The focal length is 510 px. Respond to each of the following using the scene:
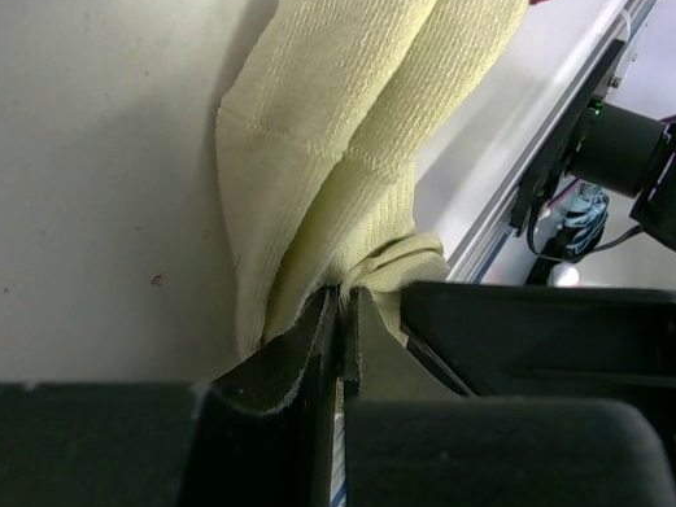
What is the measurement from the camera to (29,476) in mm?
31

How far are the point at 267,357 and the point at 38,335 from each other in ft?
0.12

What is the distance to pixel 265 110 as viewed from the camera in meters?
0.09

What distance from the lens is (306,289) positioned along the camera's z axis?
0.367 ft

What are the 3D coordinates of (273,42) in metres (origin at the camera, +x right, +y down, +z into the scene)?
(-0.011, -0.035, 0.083)

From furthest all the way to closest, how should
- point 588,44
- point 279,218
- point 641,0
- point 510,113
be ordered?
point 641,0
point 588,44
point 510,113
point 279,218

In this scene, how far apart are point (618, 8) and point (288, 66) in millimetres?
405

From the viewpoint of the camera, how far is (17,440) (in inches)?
1.28

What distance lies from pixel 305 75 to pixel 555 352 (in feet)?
0.34

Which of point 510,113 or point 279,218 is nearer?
point 279,218

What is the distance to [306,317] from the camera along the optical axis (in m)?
0.11

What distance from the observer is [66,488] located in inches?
1.21

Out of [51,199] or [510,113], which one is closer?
[51,199]

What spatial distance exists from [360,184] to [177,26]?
4.4 cm

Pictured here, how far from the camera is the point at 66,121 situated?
2.53 inches

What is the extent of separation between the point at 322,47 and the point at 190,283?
50 mm

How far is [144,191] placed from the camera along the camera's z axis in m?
0.08

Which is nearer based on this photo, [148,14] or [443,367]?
[148,14]

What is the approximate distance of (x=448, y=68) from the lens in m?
0.09

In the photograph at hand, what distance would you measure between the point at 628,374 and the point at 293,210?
0.10 metres

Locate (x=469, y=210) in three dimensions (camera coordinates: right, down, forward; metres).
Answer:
(0.069, -0.023, 0.263)

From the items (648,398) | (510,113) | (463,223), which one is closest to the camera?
(648,398)

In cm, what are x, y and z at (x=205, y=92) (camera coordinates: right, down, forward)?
(-2.1, -2.5, 8.0)
